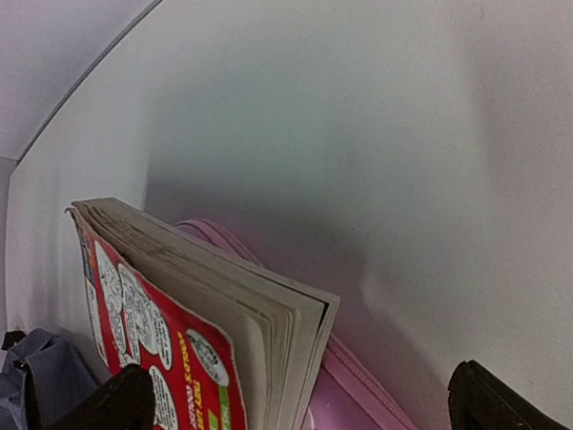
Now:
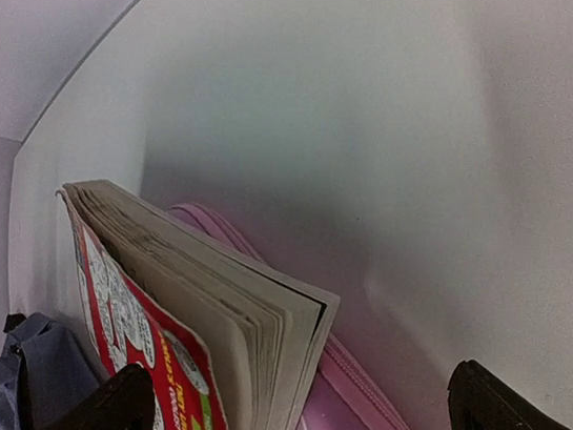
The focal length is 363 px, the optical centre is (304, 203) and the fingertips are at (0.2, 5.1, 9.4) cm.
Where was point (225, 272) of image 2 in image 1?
[238, 278]
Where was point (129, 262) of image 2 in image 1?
[148, 271]
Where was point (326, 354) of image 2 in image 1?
[328, 350]
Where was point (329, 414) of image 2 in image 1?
[333, 405]
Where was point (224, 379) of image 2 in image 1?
[243, 369]
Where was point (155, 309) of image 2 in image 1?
[177, 311]
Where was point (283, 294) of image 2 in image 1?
[290, 296]
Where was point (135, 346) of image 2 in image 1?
[150, 351]
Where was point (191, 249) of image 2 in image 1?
[204, 259]
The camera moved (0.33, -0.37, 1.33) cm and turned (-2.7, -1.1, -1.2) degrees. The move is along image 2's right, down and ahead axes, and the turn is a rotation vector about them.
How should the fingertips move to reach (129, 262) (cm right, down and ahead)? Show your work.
Match in image 1: (148, 271)
Lens distortion: too large to triangulate
Estimated depth ≈ 12.9 cm
Right of the camera ≈ -6.8 cm
Down from the camera ≈ 2.3 cm
Offset = (right, down, depth) − fingertips = (-6.8, 2.3, 12.9) − (0.2, 5.1, 9.4) = (-7.0, -2.8, 3.5) cm
Between the fingers? no
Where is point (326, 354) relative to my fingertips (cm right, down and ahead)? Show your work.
Match in image 1: (328, 350)
Lens distortion: small
With the camera's turn undone = (328, 350) rotated by (2.7, 1.1, 1.2) degrees = (332, 331)
Parallax in y = 331 − 354 = -23 px
Pixels from centre = 331 − 203 = 128 px
Depth = (focal length × move down − pixels from centre × move ahead) / parallax = (363 × (-0.37) − 128 × 1.33) / (-23) = (-134.31 − 170.24) / (-23) = -304.55 / (-23) = 13.2 cm
Right of the camera ≈ 0.8 cm
Down from the camera ≈ 5.8 cm
Offset = (right, down, depth) − fingertips = (0.8, 5.8, 13.2) − (0.2, 5.1, 9.4) = (0.6, 0.7, 3.8) cm
Between the fingers? no
